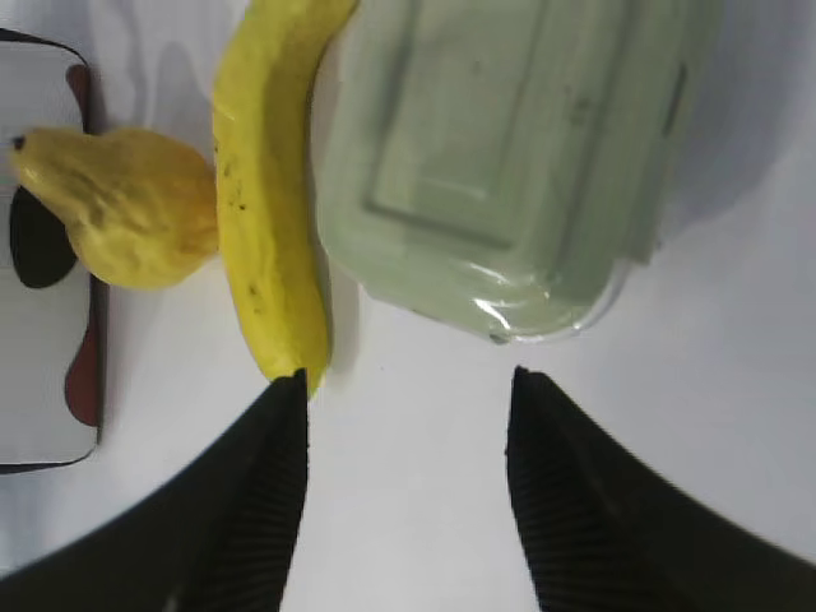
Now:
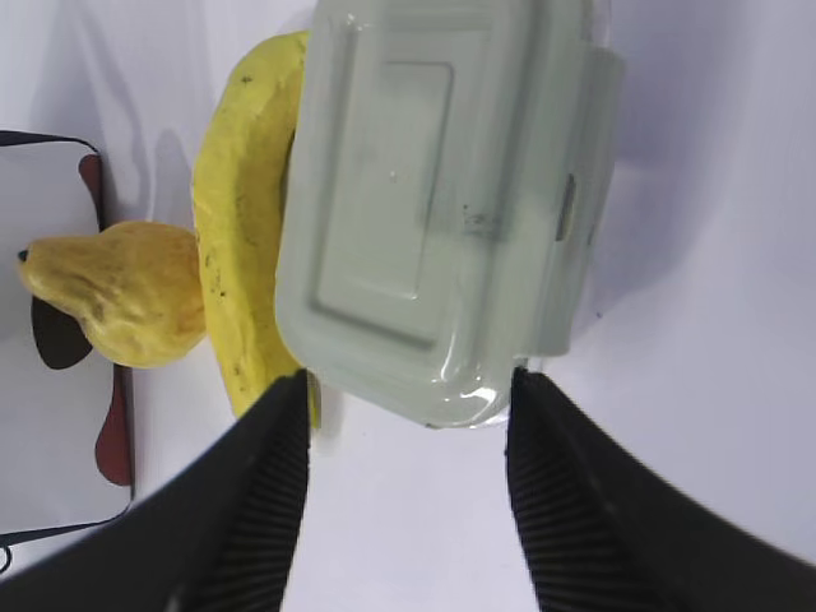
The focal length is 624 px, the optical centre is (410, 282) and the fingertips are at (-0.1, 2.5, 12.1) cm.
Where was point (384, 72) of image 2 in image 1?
out of view
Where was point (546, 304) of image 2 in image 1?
[643, 204]
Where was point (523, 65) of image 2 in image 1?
out of view
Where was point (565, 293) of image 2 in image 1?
[659, 198]
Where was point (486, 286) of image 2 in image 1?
[583, 180]
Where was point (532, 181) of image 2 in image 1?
[644, 67]
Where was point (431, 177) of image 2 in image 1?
[526, 63]
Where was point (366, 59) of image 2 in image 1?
out of view
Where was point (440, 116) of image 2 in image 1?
out of view
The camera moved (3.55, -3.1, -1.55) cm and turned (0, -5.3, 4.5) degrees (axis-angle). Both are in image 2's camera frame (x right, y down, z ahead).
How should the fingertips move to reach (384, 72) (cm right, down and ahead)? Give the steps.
Match in image 1: out of view, so can't triangulate
Estimated depth ≈ 19.1 cm
Right of the camera = (x - centre x) * depth / focal length = (384 - 410) * 19.1 / 624 = -0.8 cm
Down from the camera = (y - centre y) * depth / focal length = (72 - 282) * 19.1 / 624 = -6.4 cm
Offset = (right, down, depth) - fingertips = (-0.8, -6.4, 19.1) - (-0.1, 2.5, 12.1) = (-0.7, -8.9, 7.0) cm
Between the fingers? no
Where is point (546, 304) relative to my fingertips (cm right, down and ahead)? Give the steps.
Match in image 1: (643, 204)
Lens distortion: small
With the camera's turn undone = (643, 204) rotated by (0, 5.3, -4.5) degrees = (704, 180)
Disparity in x = 704 - 546 = 158 px
Pixels from centre = 704 - 410 = 294 px
Depth = (focal length * move right - pixels from centre * move ahead) / disparity = (624 * 3.55 - 294 * (-1.55)) / 158 = (2215.2 - (-455.7)) / 158 = 2670.9 / 158 = 16.9 cm
Right of the camera = (x - centre x) * depth / focal length = (546 - 410) * 16.9 / 624 = 3.7 cm
Down from the camera = (y - centre y) * depth / focal length = (304 - 282) * 16.9 / 624 = 0.6 cm
Offset = (right, down, depth) - fingertips = (3.7, 0.6, 16.9) - (-0.1, 2.5, 12.1) = (3.8, -1.9, 4.8) cm
Between the fingers? no
